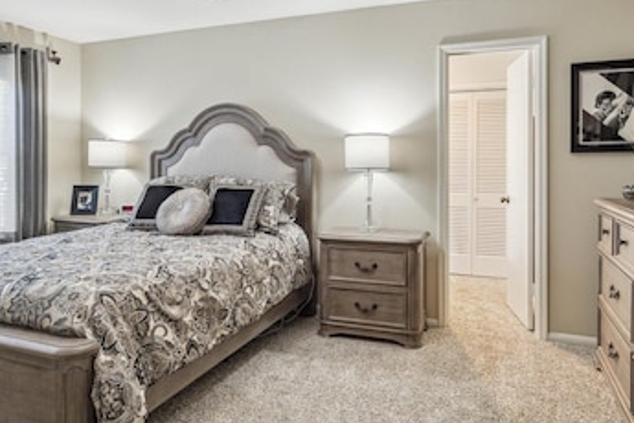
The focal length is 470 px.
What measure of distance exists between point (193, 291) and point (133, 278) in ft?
1.15

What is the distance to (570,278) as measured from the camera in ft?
10.7

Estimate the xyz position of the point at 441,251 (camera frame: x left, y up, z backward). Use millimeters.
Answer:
(-943, -283, -3567)

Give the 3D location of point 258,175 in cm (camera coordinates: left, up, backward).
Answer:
(49, 31, -395)

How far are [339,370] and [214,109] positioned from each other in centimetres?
244

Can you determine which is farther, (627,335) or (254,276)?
(254,276)

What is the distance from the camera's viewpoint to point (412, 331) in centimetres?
318

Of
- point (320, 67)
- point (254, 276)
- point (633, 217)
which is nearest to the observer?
point (633, 217)

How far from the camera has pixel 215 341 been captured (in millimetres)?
2532

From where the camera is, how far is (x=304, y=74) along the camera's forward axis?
152 inches

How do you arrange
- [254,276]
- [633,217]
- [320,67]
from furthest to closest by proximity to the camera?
[320,67]
[254,276]
[633,217]

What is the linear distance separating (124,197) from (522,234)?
3.63 meters

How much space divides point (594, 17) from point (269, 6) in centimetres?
232

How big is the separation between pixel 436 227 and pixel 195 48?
8.73 ft

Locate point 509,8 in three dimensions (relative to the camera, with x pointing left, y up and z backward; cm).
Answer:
(-137, 145, -324)

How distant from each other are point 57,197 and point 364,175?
120 inches

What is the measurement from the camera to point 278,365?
2.95m

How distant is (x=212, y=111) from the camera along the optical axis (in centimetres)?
411

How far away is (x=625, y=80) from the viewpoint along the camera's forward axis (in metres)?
2.98

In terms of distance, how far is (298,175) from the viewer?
12.6 feet

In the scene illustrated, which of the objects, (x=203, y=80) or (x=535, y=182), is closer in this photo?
(x=535, y=182)

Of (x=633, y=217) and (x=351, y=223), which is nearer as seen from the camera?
(x=633, y=217)

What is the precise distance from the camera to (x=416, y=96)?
11.6 feet
